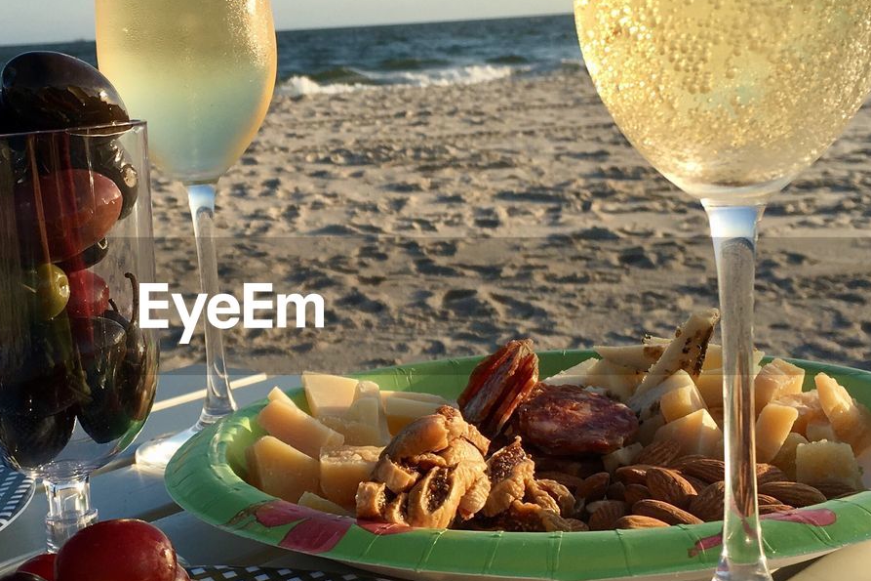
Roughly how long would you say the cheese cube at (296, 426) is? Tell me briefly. That's around 26 millimetres.
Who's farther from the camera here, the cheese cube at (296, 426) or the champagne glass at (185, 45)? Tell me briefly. I think the champagne glass.
